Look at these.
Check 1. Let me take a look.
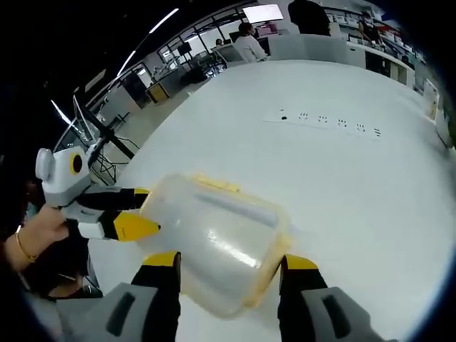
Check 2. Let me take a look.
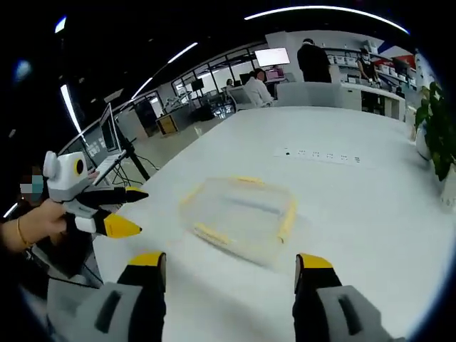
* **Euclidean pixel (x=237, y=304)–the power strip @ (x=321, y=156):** 0.39 m
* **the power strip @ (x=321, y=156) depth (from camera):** 0.35 m
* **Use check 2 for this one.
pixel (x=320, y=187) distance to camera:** 0.28 m
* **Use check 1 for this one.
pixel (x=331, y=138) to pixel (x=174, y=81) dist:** 4.91 m
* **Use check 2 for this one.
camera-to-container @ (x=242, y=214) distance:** 0.29 m
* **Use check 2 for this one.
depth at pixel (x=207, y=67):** 4.57 m
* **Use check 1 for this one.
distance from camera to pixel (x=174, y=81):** 3.62 m
